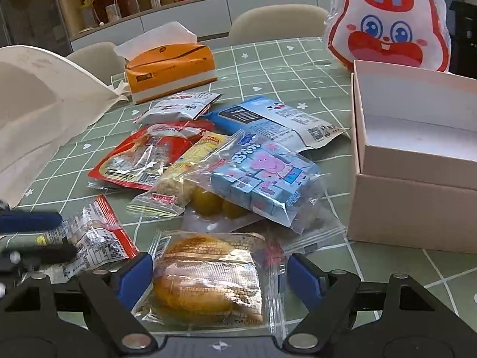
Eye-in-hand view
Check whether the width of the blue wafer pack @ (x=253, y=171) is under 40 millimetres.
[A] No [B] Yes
A
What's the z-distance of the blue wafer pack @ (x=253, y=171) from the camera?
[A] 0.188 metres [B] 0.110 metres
A
